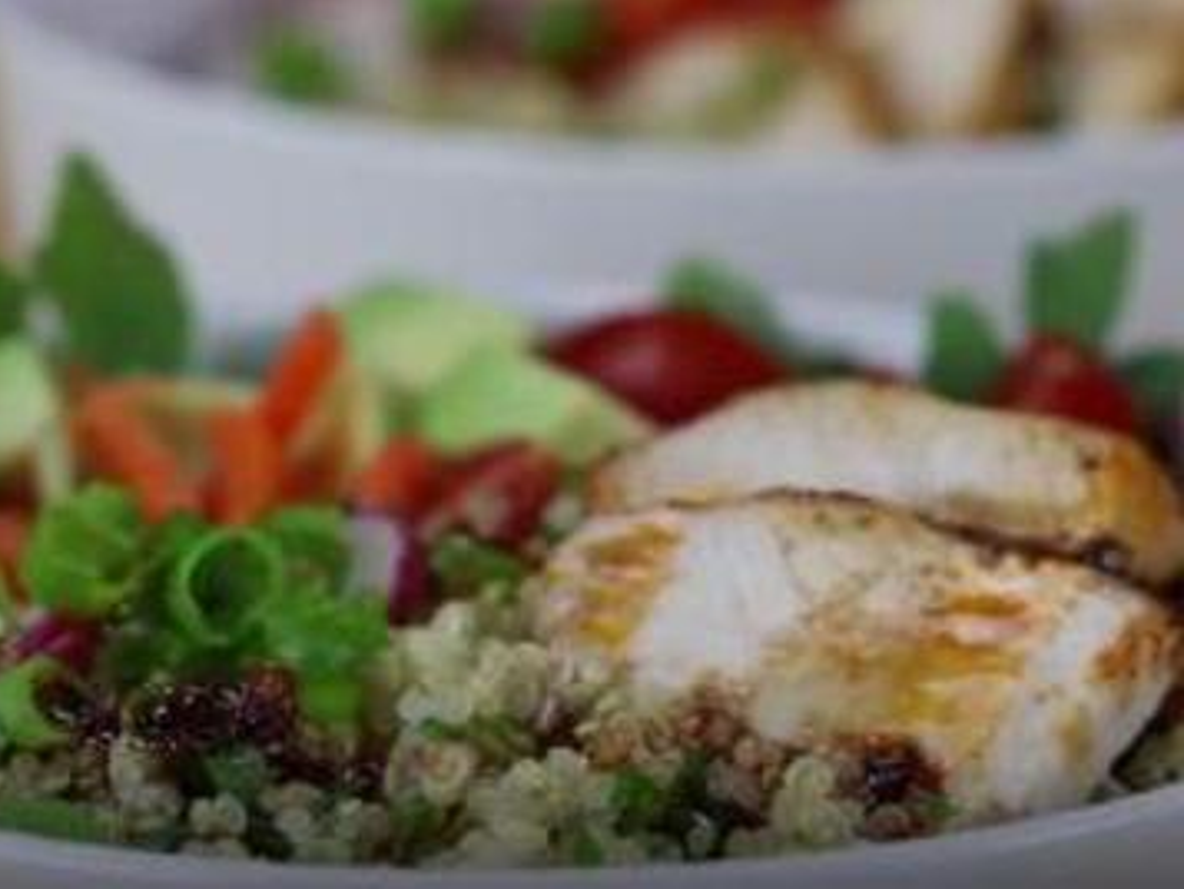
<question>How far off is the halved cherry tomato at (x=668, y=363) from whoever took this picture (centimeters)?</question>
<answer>78.8 centimeters</answer>
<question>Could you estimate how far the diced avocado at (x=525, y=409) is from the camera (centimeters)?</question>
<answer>77.3 centimeters</answer>
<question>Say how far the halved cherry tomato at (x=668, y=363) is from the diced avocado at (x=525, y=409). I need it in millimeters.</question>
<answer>25 millimeters</answer>
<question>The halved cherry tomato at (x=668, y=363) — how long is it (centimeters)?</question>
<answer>3.0 centimeters</answer>
